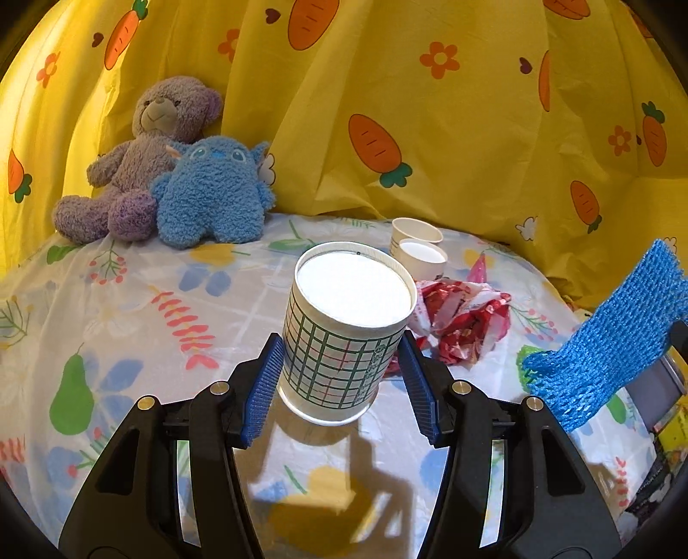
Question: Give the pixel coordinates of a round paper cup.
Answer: (344,331)

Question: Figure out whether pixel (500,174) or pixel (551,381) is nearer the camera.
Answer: pixel (551,381)

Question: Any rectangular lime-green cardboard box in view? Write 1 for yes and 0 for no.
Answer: 0

